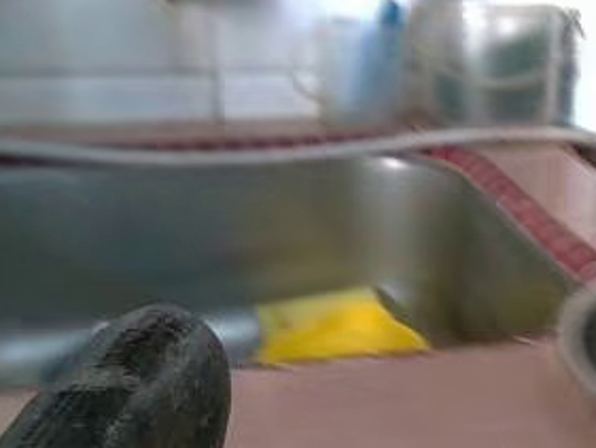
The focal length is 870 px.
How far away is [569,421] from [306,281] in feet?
1.29

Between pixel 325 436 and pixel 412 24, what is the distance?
1.369 feet

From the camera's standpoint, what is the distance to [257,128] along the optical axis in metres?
0.68

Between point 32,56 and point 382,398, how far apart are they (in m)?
0.47

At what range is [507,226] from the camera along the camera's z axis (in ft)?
1.68

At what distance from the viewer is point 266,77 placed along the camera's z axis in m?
0.71

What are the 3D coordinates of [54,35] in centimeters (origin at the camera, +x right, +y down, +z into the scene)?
(-17.6, -13.7, 67.8)

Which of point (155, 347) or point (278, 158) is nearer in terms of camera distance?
point (155, 347)

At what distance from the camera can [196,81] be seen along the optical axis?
2.300ft

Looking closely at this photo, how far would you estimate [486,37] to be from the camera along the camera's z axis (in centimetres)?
60.3

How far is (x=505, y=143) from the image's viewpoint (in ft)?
2.07

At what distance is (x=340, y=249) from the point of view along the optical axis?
666mm

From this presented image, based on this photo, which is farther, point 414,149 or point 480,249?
point 414,149

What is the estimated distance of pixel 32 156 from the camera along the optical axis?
624 millimetres

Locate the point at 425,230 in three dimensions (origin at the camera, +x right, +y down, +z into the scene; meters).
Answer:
(0.095, 0.005, 0.638)

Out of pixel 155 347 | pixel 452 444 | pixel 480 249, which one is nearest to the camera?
pixel 155 347

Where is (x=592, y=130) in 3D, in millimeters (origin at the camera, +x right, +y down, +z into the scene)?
(228, -73, 649)

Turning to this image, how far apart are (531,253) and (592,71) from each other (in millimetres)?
230

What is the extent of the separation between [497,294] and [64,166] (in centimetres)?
31.0

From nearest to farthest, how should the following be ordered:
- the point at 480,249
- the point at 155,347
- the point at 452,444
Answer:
the point at 155,347
the point at 452,444
the point at 480,249

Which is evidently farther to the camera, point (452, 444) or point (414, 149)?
point (414, 149)

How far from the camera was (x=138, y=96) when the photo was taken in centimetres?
70.0

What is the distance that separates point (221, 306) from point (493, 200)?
0.24 m
